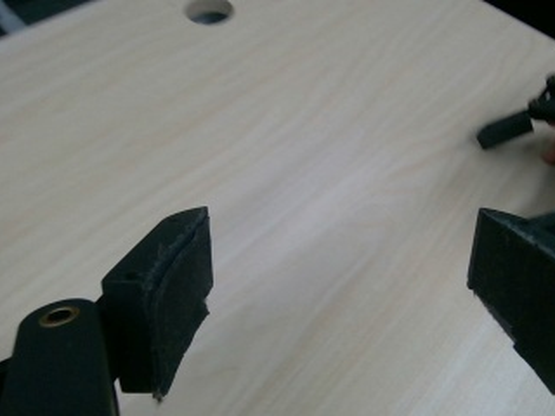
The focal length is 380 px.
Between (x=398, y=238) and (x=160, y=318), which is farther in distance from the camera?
(x=398, y=238)

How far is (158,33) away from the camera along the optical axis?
0.371 meters

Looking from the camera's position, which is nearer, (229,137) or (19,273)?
(19,273)

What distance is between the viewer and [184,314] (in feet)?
0.271

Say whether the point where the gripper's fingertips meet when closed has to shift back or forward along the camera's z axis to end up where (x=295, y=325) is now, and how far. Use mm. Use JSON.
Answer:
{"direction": "forward", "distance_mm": 124}

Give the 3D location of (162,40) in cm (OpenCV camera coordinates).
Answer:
(-10.8, -15.9, 36.6)

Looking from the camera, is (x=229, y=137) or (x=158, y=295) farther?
(x=229, y=137)

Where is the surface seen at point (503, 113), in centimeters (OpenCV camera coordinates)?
(20.9, -8.7, 32.9)

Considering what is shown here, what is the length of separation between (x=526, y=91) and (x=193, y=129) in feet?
1.030

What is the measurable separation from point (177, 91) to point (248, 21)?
0.115 metres

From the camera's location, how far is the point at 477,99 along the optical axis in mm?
337

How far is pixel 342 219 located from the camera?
0.898ft

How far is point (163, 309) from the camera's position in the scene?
0.073 m

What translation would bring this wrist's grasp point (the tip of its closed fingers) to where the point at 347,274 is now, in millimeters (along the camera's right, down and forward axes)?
(29, 38, 140)

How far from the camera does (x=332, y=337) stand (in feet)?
0.763

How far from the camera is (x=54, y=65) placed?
34.7cm

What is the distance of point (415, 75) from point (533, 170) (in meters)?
0.138

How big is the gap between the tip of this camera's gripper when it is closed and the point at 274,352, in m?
0.143

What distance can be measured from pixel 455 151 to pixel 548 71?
0.161m

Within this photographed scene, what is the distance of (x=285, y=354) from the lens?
0.228 metres

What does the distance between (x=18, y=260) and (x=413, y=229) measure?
269 mm

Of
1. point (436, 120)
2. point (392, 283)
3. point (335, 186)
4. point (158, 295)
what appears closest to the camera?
point (158, 295)

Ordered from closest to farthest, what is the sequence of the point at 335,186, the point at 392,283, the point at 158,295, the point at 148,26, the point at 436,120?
the point at 158,295 → the point at 392,283 → the point at 335,186 → the point at 436,120 → the point at 148,26

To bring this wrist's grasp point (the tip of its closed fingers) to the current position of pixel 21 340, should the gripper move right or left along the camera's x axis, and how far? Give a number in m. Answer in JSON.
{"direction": "left", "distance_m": 0.059}

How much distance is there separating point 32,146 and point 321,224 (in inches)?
9.03

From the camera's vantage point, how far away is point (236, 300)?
24.4 cm

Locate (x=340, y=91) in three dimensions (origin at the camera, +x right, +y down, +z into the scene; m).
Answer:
(0.058, -0.107, 0.340)
